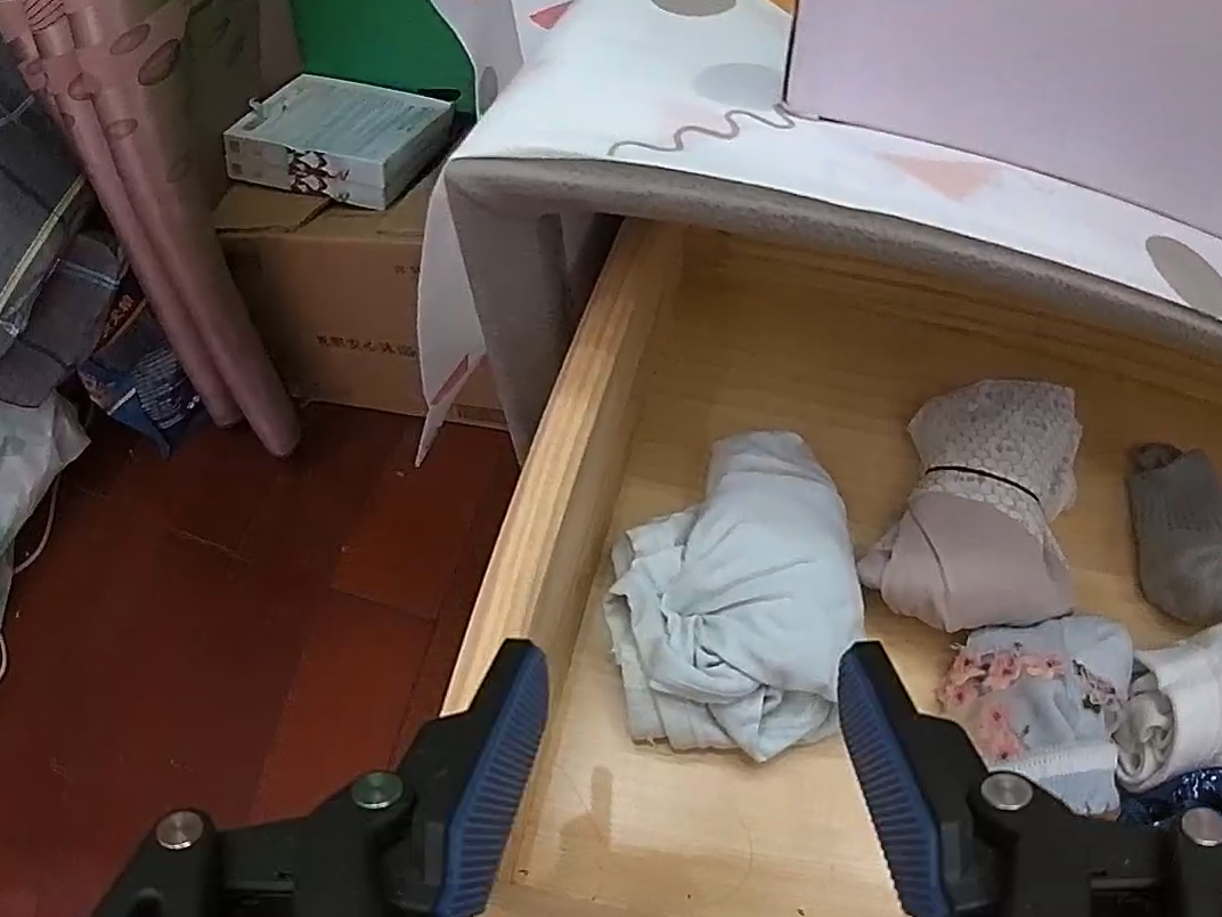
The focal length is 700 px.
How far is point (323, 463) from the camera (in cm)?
65.2
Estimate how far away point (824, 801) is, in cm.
22.2
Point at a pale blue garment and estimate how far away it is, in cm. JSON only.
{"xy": [735, 608], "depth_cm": 22.0}
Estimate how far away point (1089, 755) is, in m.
0.194
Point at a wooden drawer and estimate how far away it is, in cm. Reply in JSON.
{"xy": [723, 886], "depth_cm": 20.4}
